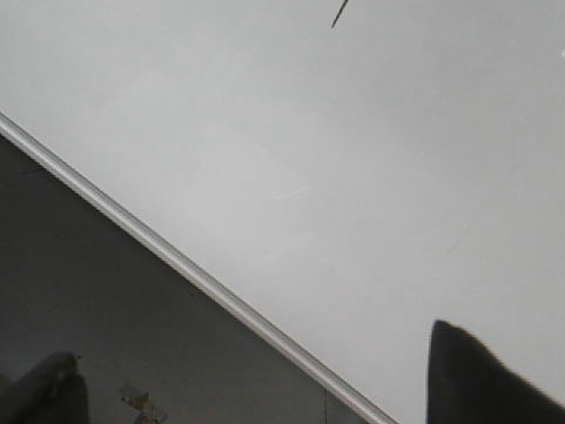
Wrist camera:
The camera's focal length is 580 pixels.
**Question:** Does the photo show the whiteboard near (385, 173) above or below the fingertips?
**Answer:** Above.

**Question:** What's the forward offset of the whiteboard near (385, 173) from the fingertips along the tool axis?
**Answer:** ~25.3 centimeters.

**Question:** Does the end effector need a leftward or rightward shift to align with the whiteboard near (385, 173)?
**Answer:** Right.

